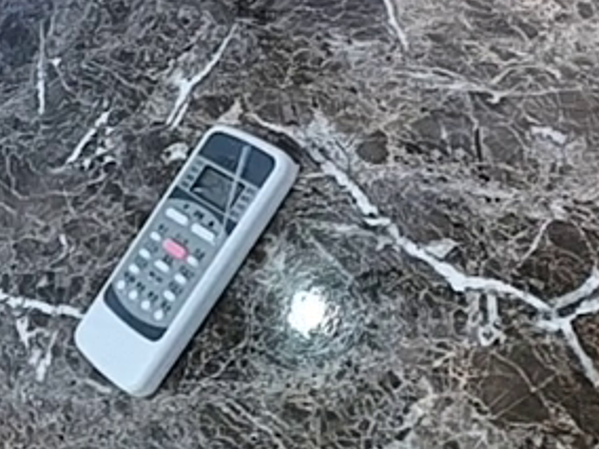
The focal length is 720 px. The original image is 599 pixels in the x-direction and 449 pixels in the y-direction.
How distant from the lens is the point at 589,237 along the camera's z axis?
0.28 meters

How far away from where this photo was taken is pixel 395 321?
0.972ft

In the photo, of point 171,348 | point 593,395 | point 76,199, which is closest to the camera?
point 593,395

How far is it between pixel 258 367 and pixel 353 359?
4.4 cm

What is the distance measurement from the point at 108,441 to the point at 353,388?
0.12m

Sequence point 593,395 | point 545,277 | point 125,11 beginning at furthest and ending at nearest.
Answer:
1. point 125,11
2. point 545,277
3. point 593,395

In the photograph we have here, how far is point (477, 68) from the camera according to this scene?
32.6 cm

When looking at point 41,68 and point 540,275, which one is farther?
point 41,68

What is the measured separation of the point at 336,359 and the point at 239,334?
0.05 metres

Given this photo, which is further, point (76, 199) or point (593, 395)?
point (76, 199)

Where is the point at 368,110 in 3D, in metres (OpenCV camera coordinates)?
(0.033, -0.053, 0.341)

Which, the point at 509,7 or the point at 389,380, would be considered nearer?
the point at 389,380

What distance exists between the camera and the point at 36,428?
0.35 metres

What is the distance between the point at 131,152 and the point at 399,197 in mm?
160

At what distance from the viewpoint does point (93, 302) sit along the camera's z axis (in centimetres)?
36.5

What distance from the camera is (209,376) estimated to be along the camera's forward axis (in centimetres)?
32.1

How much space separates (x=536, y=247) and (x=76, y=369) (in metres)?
0.23

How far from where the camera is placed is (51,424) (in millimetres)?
345

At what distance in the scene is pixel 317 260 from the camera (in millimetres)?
322

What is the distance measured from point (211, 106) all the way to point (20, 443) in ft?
0.68

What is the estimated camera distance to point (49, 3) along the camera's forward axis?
0.49m

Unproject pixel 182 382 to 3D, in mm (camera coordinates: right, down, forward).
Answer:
(-53, 73, 325)

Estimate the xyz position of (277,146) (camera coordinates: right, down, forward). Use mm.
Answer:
(-11, -38, 355)
